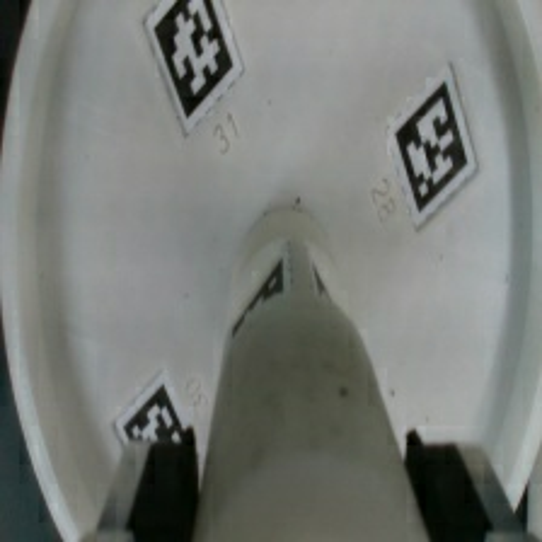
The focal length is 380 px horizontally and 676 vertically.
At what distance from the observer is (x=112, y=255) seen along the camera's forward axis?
147 mm

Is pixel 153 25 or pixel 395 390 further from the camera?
pixel 395 390

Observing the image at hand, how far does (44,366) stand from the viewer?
0.144 m

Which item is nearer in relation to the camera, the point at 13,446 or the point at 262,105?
the point at 262,105

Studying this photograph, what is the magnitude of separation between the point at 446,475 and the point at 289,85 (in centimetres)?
9.2

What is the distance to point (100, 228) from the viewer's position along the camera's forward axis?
5.72 inches

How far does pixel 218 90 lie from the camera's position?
0.139 m

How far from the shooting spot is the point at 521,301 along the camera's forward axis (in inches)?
5.95

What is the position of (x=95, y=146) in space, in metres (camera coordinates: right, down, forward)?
(-0.065, -0.025, 0.140)

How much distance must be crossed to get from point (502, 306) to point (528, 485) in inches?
2.02

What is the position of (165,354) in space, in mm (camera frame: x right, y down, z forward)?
(-44, 20, 154)

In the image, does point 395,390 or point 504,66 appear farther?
point 395,390

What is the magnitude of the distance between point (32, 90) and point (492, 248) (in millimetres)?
168

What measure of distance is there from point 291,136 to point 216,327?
0.052m

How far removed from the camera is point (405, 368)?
0.158 metres

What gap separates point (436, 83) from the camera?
0.141 metres

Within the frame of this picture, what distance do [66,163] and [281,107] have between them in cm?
7.8

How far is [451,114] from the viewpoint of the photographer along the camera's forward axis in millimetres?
143

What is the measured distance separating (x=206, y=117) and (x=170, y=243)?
1.21 inches

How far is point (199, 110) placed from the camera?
0.140m

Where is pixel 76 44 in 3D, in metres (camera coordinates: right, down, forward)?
(-0.067, -0.042, 0.130)
